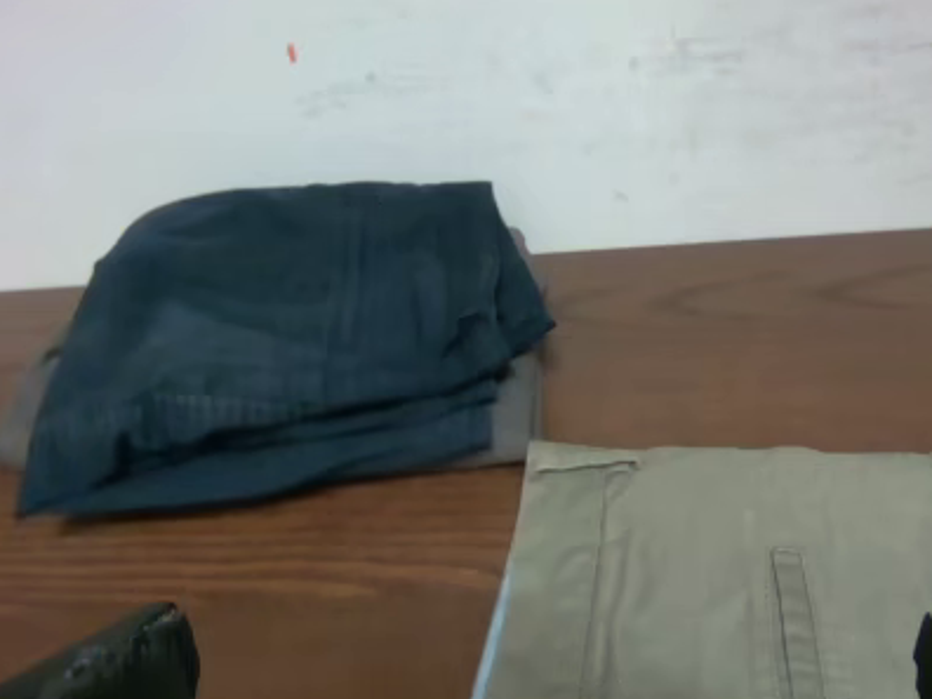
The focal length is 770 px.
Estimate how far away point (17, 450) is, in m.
0.39
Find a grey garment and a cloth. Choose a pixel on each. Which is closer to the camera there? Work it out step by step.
Grey garment: at (728, 575), depth ≈ 31.7 cm
Cloth: at (304, 321), depth ≈ 42.7 cm
Depths: 31.7 < 42.7
Closer: grey garment
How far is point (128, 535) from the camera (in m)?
0.37
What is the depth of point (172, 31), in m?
0.52
